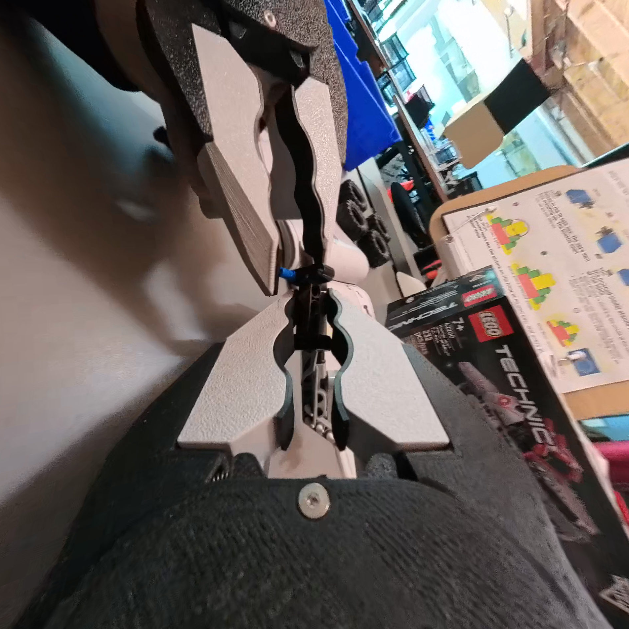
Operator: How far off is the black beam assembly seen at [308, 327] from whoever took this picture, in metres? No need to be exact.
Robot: 0.13 m
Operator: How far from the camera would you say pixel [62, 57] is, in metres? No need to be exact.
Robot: 0.16 m
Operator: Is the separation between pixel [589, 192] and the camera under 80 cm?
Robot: yep
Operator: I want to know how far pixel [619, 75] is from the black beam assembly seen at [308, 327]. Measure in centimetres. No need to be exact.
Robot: 698 cm
